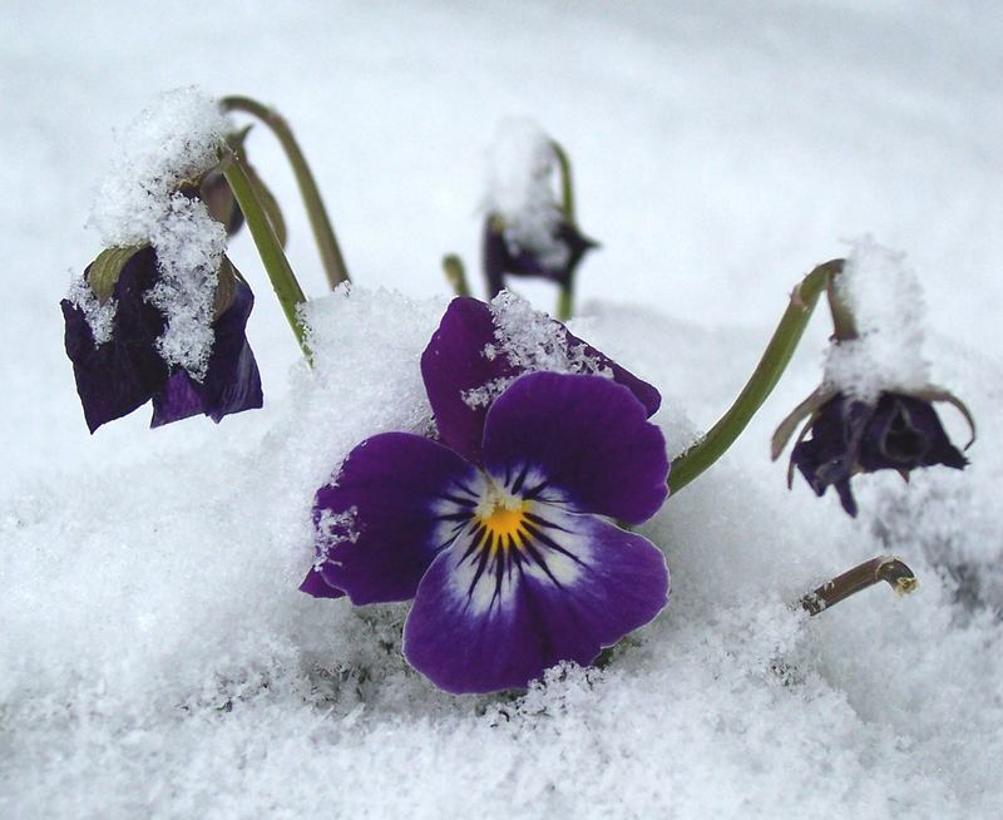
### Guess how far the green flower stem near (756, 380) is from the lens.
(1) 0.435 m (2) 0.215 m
2

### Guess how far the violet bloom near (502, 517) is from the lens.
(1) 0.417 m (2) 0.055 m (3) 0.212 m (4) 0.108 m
3

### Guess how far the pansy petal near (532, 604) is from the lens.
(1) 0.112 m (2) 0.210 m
2

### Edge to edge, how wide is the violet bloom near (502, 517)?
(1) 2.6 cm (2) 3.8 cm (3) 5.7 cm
2

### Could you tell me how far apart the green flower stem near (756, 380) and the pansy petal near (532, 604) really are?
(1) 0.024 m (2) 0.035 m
2

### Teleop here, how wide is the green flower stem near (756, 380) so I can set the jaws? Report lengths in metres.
0.003 m

